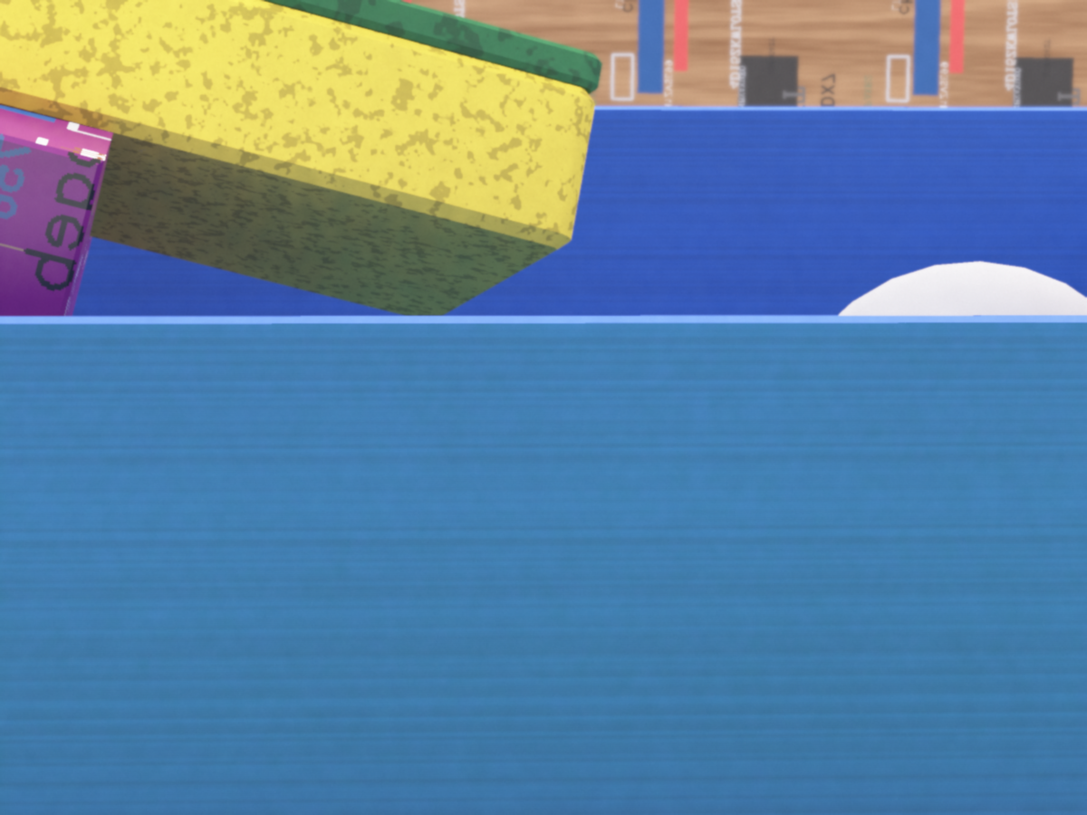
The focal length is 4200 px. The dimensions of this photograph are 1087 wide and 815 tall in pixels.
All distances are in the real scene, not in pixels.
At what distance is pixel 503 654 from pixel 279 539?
3.6 cm

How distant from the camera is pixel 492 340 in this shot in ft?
1.911

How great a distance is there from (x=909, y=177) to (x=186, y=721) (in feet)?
1.084

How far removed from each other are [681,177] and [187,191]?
0.206m

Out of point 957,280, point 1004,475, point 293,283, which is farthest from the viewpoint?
point 293,283

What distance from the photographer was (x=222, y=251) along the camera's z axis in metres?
0.726

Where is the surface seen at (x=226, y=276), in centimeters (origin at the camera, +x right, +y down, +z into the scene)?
(-6.6, -2.7, 87.4)

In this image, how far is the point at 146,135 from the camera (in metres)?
0.664

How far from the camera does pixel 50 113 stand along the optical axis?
0.660 m

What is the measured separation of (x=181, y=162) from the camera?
26.52 inches

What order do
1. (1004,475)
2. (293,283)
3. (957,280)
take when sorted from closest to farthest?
1. (1004,475)
2. (957,280)
3. (293,283)

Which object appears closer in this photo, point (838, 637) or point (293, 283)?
point (838, 637)

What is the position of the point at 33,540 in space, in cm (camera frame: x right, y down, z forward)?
(-7.1, 1.8, 58.3)

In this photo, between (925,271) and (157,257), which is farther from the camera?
(157,257)

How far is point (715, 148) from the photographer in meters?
0.876

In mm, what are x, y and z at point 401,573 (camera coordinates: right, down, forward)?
(-20, 23, 587)

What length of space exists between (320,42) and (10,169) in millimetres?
71

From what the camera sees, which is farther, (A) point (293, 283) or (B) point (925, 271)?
(A) point (293, 283)

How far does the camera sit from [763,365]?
58.6 cm

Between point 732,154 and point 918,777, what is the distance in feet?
0.980

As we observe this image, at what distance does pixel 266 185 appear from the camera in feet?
2.225

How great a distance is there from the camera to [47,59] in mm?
659

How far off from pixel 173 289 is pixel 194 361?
0.295m
